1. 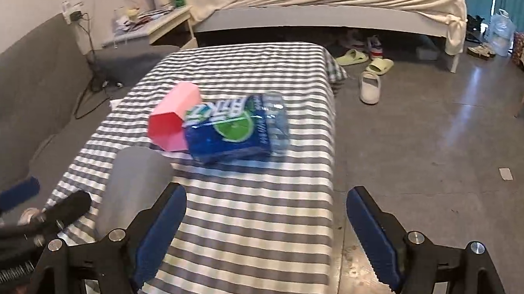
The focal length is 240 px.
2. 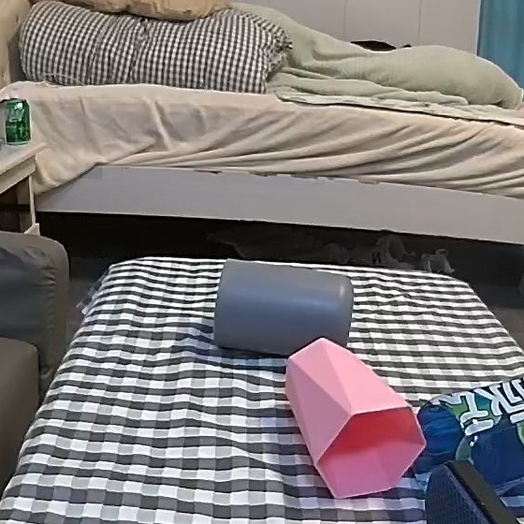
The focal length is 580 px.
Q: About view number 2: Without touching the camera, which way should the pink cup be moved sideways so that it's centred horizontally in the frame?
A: Left
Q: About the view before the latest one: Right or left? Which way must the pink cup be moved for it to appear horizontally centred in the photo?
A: Right
